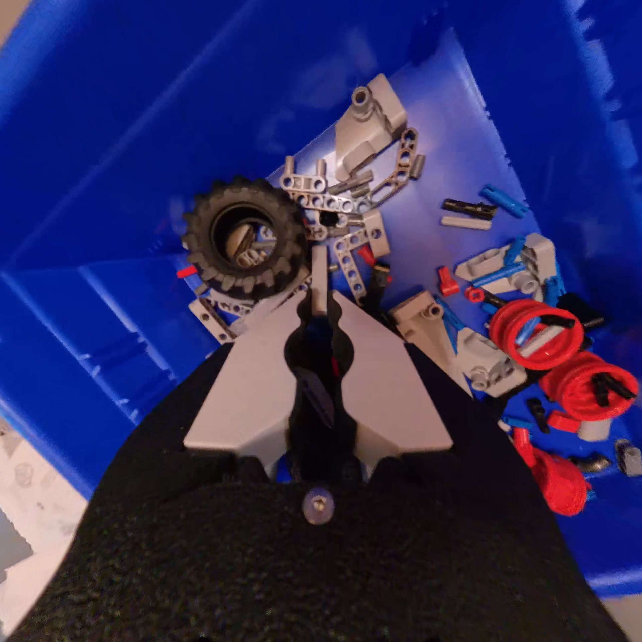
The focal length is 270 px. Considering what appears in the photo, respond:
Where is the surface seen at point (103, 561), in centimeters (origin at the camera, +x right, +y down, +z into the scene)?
(-3.6, 4.0, 4.5)

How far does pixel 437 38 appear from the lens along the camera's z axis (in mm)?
114

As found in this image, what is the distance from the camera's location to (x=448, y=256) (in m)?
0.14

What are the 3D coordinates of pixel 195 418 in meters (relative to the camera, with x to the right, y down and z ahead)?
(-0.033, 0.025, 0.070)

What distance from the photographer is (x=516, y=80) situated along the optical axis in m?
0.10

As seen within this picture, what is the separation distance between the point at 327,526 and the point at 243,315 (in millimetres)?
133

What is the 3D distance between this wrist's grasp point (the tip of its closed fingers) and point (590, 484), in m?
0.21

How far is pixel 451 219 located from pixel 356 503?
0.13 metres

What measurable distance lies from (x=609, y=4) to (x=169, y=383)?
19.7cm

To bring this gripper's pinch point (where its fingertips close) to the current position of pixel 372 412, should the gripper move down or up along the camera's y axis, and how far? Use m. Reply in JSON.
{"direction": "down", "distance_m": 0.039}

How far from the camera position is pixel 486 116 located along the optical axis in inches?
4.85

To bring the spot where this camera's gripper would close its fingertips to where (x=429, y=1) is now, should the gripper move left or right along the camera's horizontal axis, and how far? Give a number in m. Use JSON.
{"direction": "right", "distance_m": 0.038}

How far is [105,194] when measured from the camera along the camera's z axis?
9.4cm

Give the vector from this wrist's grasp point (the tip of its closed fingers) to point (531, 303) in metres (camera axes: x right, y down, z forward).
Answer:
(0.104, 0.006, -0.019)

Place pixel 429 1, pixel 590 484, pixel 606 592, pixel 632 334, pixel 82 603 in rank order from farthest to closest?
pixel 590 484 → pixel 606 592 → pixel 632 334 → pixel 429 1 → pixel 82 603

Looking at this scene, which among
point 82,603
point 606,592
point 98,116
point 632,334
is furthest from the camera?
point 606,592

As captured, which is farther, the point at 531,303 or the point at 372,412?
the point at 531,303

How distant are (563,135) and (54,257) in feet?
0.65

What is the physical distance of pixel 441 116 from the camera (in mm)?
126

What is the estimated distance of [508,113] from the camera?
11.3 cm

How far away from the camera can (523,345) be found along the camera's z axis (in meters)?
0.13

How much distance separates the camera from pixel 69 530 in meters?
0.21

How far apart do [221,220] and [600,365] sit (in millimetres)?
190

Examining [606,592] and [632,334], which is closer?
[632,334]

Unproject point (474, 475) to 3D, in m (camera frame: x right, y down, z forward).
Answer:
(0.033, 0.034, 0.058)

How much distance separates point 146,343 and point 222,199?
0.08m
